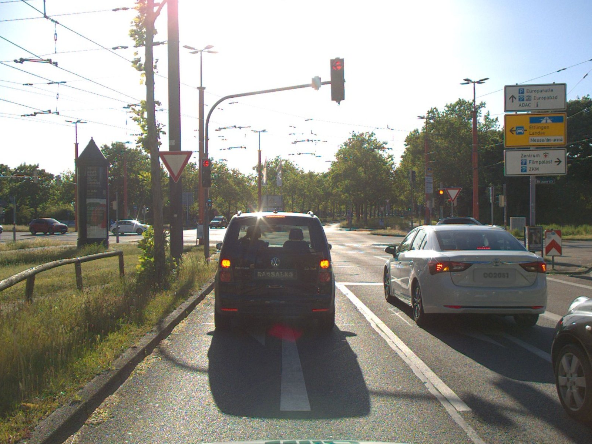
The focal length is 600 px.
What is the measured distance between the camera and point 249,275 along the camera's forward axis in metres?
8.00

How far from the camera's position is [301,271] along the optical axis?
7997 millimetres

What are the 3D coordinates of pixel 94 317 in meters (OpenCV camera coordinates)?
(-2.51, 1.14, 7.40)

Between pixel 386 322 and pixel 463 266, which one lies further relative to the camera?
pixel 386 322

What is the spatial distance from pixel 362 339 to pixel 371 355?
0.77 meters

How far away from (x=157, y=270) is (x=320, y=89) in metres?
7.56

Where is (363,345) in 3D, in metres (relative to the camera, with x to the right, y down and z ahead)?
(0.85, 1.49, 7.59)

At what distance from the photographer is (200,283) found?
1281cm

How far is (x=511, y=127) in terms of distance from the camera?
74.2ft

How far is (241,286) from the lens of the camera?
7960mm

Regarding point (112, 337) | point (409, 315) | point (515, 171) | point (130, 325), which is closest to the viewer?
point (112, 337)

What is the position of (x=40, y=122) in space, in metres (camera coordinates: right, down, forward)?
(-10.32, -3.82, 23.84)

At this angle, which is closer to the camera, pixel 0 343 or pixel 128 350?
pixel 0 343

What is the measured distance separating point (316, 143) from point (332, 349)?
97.2ft

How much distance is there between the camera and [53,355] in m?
5.52

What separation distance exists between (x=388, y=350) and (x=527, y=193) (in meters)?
66.9

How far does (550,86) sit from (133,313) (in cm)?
1934

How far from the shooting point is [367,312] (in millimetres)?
10046

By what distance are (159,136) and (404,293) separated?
598cm

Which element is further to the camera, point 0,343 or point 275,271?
point 275,271

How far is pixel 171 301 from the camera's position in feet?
33.0

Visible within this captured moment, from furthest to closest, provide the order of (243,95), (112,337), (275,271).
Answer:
(243,95)
(275,271)
(112,337)

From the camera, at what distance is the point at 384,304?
438 inches
